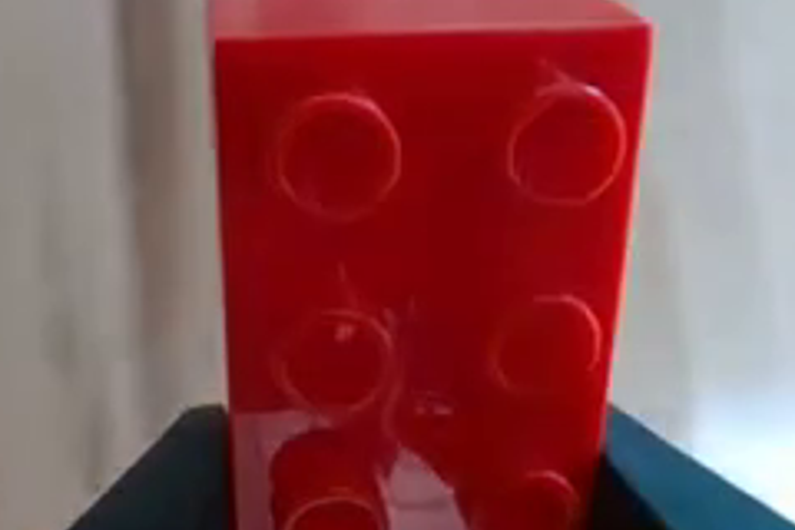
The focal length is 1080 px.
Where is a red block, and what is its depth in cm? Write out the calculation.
Pixel: (425, 101)
Opposite edges: (231, 351), (612, 341)
Size in pixels = √((612 − 231)² + (351 − 341)²) = 381 px
Physical size ≈ 3.0 cm
Depth = focal length × physical size ÷ size in pixels = 1080 × 3.0 ÷ 381 = 8.5 cm
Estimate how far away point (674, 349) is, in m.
0.318
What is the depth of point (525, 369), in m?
0.086
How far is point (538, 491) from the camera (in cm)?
9.0
